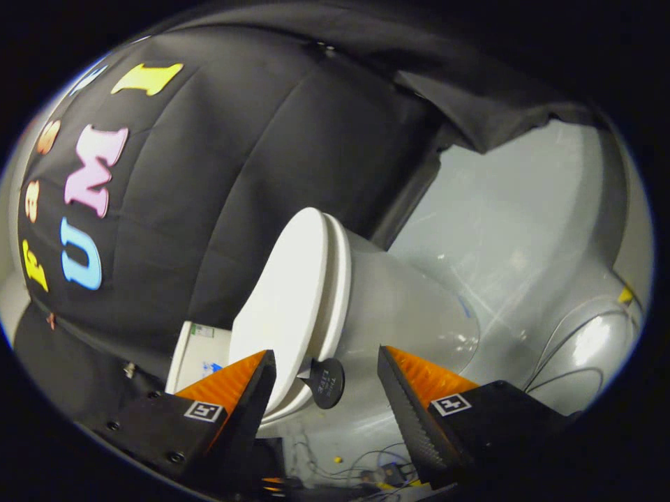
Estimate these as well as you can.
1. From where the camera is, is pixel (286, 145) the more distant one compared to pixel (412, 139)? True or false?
False
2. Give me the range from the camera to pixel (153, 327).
70.6 cm
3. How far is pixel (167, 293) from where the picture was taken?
67.7 cm
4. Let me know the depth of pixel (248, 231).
68.8 cm
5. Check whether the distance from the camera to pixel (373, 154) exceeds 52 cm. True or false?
True
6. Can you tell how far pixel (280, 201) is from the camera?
68.0 cm
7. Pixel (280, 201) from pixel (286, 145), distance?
20.4 cm
